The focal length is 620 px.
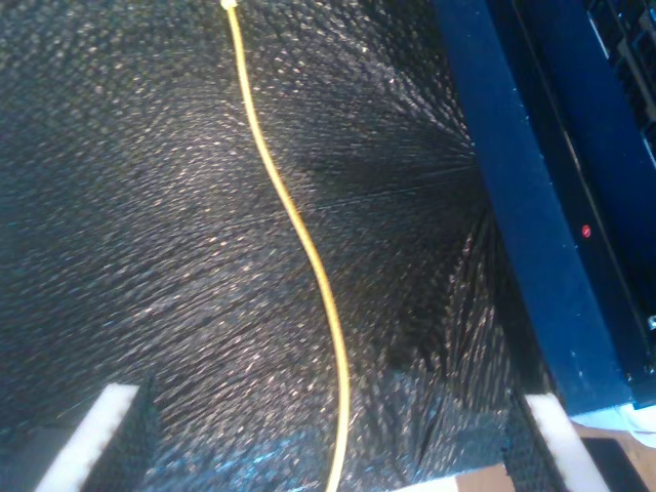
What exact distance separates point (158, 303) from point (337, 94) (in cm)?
23.6

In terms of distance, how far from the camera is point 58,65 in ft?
1.690

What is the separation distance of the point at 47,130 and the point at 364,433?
33.6cm

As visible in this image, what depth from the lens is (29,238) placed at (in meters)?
0.461

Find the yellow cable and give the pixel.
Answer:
(298,227)

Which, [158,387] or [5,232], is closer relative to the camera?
[158,387]

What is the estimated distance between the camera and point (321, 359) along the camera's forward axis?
0.443 metres

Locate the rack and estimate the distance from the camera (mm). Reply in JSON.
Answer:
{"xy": [533, 205], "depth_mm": 574}

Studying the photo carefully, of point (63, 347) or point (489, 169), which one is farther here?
point (489, 169)

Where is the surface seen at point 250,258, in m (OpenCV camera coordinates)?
(-0.065, 0.011, 0.475)

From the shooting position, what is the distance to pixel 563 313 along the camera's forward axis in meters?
0.535

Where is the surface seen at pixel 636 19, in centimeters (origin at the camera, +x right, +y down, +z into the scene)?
(20.7, -15.4, 43.3)

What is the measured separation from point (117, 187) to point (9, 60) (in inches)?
5.66

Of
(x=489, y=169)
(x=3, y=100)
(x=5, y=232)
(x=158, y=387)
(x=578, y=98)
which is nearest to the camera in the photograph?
(x=158, y=387)

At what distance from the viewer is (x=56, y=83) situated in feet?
1.671

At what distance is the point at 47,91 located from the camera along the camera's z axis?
19.93 inches

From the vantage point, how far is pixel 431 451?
1.407 feet

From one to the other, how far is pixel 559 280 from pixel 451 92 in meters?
0.192

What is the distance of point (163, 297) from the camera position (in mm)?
455
